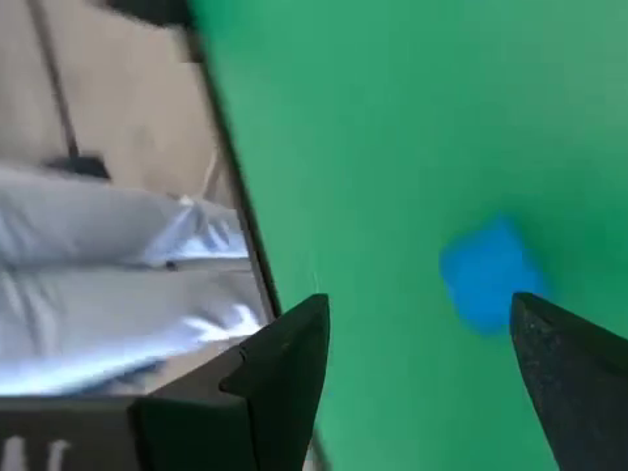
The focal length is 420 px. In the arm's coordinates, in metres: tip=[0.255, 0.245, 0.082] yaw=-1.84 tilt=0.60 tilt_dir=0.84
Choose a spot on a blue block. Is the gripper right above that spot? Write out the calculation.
Blue block: pixel (487, 268)
Spot straight below the gripper: (494, 270)
Offset right in the picture ≈ -0.003 m
Offset up in the picture ≈ 0.000 m
Picture right, in the arm's axes = (cos(yaw), sin(yaw)) = (cos(-1.84), sin(-1.84)) = (-0.266, -0.964)
Picture up, in the arm's axes = (-sin(yaw), cos(yaw)) = (0.964, -0.266)
Move = offset right × picture right + offset up × picture up = -0.003 × (-0.266, -0.964) + 0.000 × (0.964, -0.266) = (0.001, 0.003) m
Target = tip + move = (0.255, 0.245) + (0.001, 0.003) = (0.256, 0.248) m
Distance to move = √(0.001² + 0.003²) = 0.003 m
Lined up (within 0.02 m)? 0.003 < 0.02, so yes
